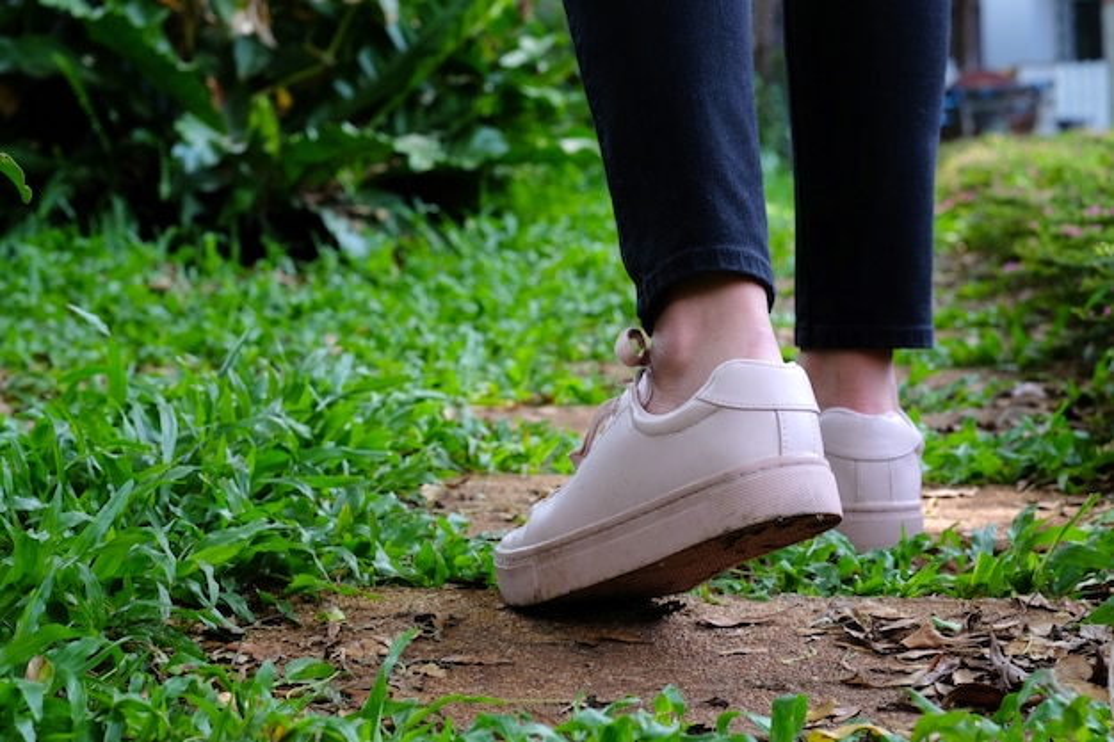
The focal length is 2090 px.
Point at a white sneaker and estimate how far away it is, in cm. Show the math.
Position in the image: (677, 490)
Opposite edges: (499, 582), (815, 422)
Size in the image = sqrt((815 - 499)^2 + (582 - 422)^2) = 354 px
Real size: about 20.5 cm
Distance = focal length * real size / size in the image = 2090 * 20.5 / 354 = 121.0 cm
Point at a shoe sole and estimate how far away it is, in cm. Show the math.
Position in the image: (677, 536)
Opposite edges: (502, 593), (833, 490)
Size in the image = sqrt((833 - 502)^2 + (593 - 490)^2) = 347 px
Real size: about 20.0 cm
Distance = focal length * real size / size in the image = 2090 * 20.0 / 347 = 120.5 cm
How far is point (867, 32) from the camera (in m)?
1.331
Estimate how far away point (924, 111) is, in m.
1.368
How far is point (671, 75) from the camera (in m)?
1.176
